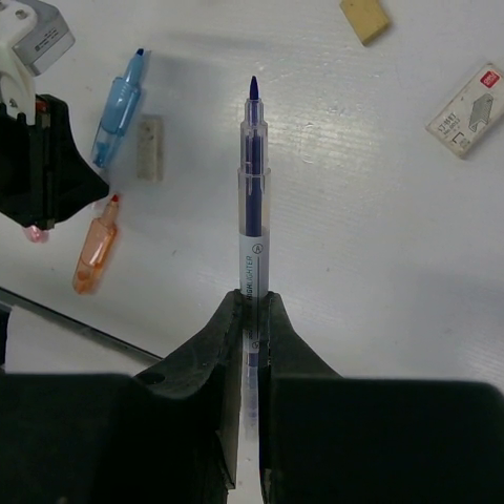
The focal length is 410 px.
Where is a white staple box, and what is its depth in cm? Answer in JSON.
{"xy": [476, 108], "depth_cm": 26.3}
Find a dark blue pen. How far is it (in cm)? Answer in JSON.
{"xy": [253, 189], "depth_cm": 12.4}
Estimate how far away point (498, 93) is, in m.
0.257
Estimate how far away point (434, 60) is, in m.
0.280
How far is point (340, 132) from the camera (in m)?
0.311
